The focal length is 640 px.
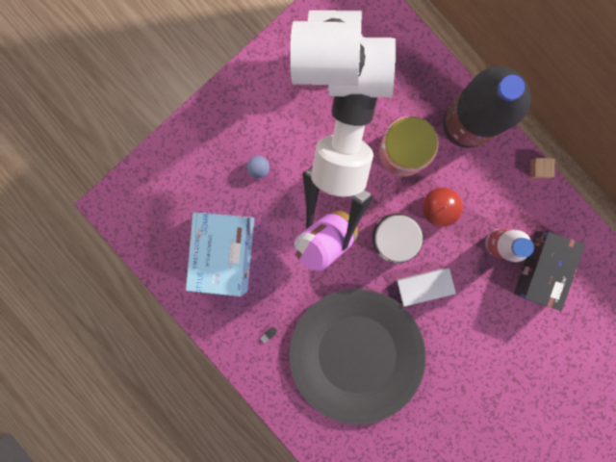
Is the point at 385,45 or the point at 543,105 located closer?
the point at 385,45

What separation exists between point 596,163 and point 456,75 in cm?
79.8

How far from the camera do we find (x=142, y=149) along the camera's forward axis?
3.778 ft

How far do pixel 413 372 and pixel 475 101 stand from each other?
492mm

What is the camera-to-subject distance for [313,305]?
1118 millimetres

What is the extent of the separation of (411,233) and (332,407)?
346 mm

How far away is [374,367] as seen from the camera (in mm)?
1127

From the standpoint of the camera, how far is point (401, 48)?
1114mm

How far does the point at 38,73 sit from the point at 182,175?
106.7 cm

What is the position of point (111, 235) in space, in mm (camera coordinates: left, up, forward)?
(359, -8, 1160)

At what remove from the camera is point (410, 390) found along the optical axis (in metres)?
1.111

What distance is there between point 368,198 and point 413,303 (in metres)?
0.262

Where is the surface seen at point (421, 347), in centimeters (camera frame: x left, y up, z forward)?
(-19.7, -20.3, 110.7)

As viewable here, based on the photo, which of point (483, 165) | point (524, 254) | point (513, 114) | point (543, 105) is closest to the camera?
point (513, 114)

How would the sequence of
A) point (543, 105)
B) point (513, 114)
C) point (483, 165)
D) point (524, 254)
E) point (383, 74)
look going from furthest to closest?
point (543, 105), point (483, 165), point (524, 254), point (513, 114), point (383, 74)

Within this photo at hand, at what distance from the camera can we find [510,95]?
31.46 inches

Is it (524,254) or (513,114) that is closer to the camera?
(513,114)

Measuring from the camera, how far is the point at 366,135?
1.122 m

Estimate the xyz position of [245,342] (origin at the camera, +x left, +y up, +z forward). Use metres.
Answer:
(0.112, -0.200, 1.147)

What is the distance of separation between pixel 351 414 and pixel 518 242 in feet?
1.385

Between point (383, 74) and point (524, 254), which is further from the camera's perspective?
point (524, 254)

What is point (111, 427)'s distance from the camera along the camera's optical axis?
1.955m

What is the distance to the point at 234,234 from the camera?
107.1 centimetres
